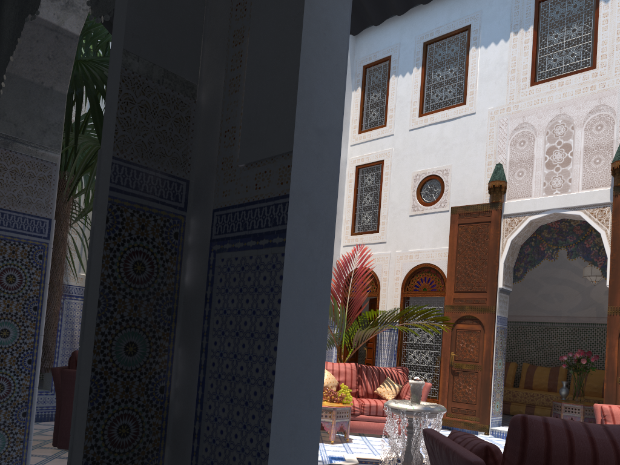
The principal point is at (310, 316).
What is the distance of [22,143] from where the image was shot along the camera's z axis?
224 centimetres

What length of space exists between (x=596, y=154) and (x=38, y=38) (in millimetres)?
4923

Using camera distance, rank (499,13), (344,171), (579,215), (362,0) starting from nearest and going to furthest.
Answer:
(362,0) < (579,215) < (499,13) < (344,171)

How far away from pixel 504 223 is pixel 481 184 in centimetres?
55

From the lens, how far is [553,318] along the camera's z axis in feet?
24.7

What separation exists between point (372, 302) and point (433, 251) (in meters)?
1.11

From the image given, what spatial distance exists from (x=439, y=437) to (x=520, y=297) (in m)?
6.62

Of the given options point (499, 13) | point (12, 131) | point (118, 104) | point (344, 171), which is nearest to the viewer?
point (118, 104)

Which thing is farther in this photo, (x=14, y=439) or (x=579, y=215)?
(x=579, y=215)

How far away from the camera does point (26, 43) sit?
2.20 meters

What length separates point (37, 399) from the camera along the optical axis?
14.7ft

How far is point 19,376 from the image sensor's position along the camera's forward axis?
2274 millimetres

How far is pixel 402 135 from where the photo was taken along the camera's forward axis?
679 centimetres

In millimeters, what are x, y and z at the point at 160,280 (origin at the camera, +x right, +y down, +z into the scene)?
(-438, -104, 1549)

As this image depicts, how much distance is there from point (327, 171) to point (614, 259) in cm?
467

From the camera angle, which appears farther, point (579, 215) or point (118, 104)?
point (579, 215)

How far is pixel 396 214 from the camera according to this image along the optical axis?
6743mm

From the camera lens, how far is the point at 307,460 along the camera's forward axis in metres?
1.14

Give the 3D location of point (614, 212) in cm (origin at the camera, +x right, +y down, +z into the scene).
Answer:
(284, -97, 495)

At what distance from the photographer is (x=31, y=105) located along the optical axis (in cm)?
226

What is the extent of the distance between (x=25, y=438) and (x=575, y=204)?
16.8 ft

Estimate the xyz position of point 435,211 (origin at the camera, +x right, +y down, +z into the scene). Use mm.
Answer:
(1502, -1252, 6342)

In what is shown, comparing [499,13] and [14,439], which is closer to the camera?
[14,439]
